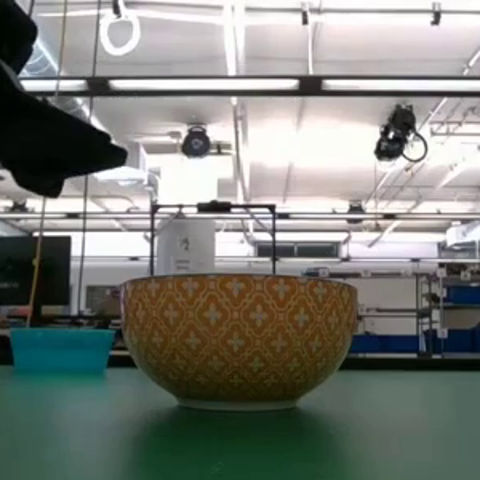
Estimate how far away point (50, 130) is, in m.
0.31
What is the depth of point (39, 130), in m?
0.30
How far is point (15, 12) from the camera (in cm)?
33.6
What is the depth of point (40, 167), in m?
0.35
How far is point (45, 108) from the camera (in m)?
0.30
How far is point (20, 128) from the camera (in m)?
0.31
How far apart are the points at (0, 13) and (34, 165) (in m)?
0.09
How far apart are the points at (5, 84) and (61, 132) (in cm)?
4.0
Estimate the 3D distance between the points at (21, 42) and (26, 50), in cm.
0.7
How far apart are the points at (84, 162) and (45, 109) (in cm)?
4.9
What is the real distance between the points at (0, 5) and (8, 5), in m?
0.007
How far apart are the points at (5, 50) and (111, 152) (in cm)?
9.9
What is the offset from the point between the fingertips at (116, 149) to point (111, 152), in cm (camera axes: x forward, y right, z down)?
1.5, -0.7, -0.2
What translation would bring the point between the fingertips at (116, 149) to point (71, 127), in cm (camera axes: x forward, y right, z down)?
-2.2, -2.1, -0.7
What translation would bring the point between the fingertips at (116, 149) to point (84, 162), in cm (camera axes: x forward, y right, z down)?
1.8, -2.6, 0.4
